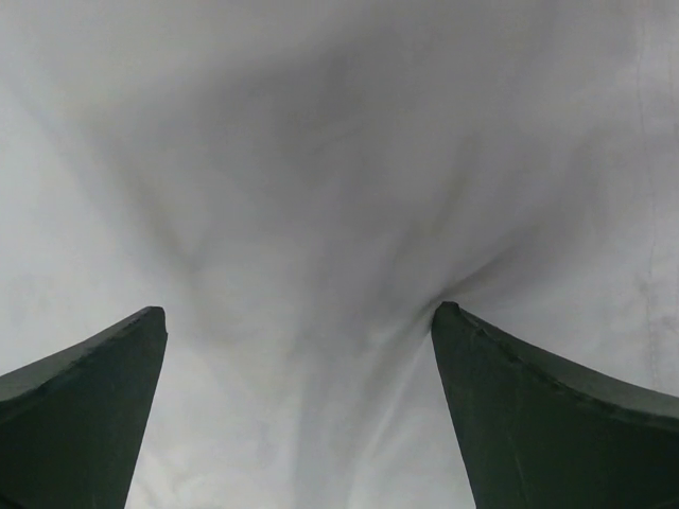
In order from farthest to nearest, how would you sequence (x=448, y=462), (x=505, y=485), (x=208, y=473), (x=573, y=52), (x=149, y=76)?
(x=208, y=473) > (x=448, y=462) > (x=149, y=76) > (x=573, y=52) > (x=505, y=485)

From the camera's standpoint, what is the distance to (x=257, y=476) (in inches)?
8.14

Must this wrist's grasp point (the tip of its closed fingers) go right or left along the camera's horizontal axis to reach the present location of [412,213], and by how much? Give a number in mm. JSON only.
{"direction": "right", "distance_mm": 37}

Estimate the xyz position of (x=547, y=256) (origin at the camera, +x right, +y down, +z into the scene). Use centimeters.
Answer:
(6.2, 0.0, 14.3)

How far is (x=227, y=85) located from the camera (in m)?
0.139

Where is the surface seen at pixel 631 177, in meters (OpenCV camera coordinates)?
(0.079, -0.021, 0.130)

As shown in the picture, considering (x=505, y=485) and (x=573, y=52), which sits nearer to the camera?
(x=505, y=485)

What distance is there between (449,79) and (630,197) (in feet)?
0.197

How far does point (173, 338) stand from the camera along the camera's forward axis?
18.3 centimetres

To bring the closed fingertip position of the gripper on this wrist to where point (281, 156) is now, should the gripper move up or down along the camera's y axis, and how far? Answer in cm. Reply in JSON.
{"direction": "up", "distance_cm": 4.9}

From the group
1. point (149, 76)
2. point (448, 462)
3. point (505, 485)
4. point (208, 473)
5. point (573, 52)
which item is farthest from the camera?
point (208, 473)

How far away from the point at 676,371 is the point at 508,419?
8.5cm

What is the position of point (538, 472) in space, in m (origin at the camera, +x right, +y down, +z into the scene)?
(0.036, 0.040, 0.087)

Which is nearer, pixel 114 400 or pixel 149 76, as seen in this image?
pixel 114 400

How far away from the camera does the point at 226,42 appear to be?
134mm

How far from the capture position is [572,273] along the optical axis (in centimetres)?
14.3

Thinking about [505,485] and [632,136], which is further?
[632,136]

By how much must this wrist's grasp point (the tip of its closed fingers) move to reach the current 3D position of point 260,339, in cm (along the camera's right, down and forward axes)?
(-1.6, 1.5, 2.7)

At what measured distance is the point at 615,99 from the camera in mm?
124

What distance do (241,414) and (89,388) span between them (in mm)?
110

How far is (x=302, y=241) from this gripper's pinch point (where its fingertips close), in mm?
24

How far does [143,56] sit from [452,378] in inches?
5.37

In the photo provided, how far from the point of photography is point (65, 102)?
5.93 inches

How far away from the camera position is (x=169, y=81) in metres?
0.142

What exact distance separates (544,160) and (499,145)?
0.043 feet

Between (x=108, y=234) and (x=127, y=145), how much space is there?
3.8 centimetres

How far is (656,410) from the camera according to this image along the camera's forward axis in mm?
65
